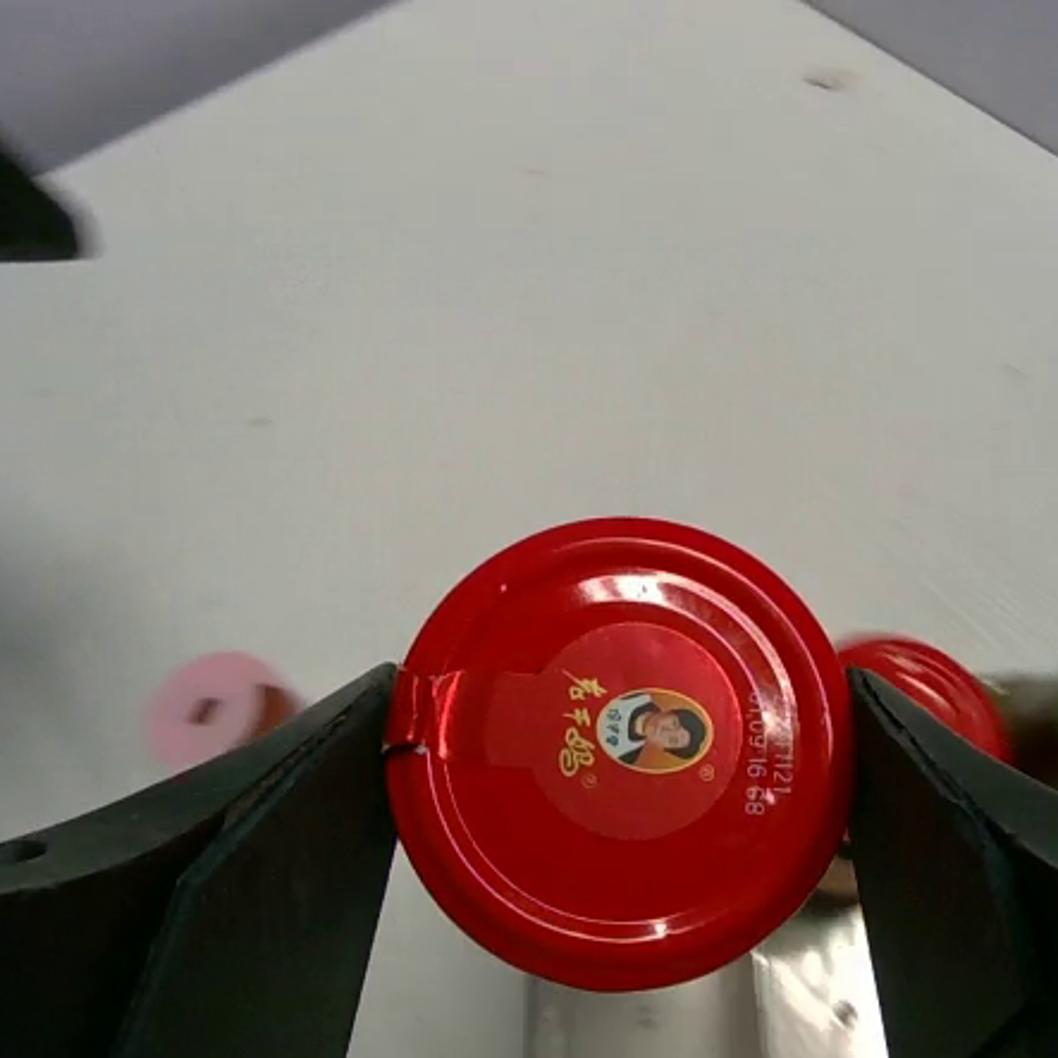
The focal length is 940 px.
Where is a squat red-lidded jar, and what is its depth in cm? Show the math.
Location: (622, 763)
Edges: (618, 519), (618, 989)
Apparent size = 989 − 519 = 470 px
True size ≈ 6.4 cm
Depth = focal length × true size / apparent size = 940 × 6.4 / 470 = 12.8 cm
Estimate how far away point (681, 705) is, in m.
0.128
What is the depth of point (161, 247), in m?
0.548
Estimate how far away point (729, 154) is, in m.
0.598
